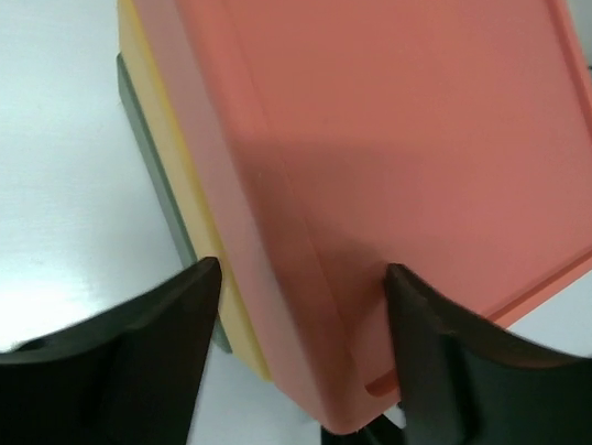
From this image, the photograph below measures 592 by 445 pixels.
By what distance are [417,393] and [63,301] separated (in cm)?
27.8

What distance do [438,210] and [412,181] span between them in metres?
0.016

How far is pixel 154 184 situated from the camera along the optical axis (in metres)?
0.326

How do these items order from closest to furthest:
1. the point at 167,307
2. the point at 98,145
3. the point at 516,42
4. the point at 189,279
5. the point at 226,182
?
the point at 167,307, the point at 189,279, the point at 226,182, the point at 516,42, the point at 98,145

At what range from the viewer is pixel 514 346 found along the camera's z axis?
74 millimetres

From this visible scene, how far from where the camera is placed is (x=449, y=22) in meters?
0.171

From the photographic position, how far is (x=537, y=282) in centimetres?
17.8

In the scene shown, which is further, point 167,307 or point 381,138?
point 381,138

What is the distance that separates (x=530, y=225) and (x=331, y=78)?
0.344 ft

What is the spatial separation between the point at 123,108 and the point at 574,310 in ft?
1.724

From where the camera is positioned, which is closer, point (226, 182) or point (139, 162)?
point (226, 182)

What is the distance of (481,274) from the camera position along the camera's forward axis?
0.547 ft

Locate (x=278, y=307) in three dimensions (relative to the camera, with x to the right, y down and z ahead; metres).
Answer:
(-0.005, 0.028, 0.142)

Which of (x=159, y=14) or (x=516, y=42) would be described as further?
(x=516, y=42)

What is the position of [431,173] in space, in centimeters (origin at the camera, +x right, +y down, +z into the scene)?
(5.2, -1.9, 16.2)

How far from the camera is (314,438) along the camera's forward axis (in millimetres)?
359

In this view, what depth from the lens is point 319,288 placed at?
13.7 centimetres

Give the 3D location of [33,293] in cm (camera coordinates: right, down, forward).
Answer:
(-17.6, 4.8, 29.8)

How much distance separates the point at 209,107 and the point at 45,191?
225mm

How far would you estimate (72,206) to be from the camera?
31.2cm

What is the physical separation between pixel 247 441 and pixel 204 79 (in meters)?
0.297

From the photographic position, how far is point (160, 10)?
152 mm

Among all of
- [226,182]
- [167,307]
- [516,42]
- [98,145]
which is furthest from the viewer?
[98,145]
